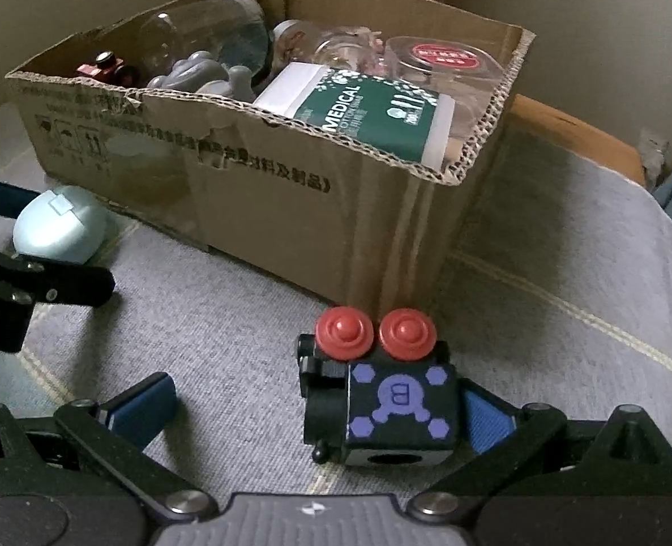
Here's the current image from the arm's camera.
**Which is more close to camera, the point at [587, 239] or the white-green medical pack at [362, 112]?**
The white-green medical pack at [362, 112].

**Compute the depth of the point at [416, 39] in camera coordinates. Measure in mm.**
246 mm.

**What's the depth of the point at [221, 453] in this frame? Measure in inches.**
5.2 in.

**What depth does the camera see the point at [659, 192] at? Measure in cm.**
74.9 cm.

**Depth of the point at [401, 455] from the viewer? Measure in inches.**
4.6 in.

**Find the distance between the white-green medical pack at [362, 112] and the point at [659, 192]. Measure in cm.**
95.3 cm.

